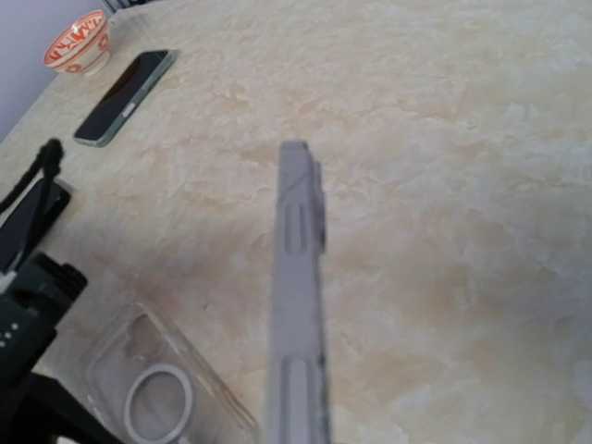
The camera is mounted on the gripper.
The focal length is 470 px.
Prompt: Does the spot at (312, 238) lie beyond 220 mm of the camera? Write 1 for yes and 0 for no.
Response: 0

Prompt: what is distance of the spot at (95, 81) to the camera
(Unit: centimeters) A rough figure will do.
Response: It's about 62 cm away.

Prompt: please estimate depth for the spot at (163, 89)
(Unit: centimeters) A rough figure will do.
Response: 52 cm, roughly.

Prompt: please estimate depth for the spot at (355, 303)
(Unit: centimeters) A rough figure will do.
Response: The depth is 27 cm.

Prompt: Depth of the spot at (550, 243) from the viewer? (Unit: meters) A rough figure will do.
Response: Roughly 0.24 m from the viewpoint.

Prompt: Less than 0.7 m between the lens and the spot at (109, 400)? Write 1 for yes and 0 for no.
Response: 1

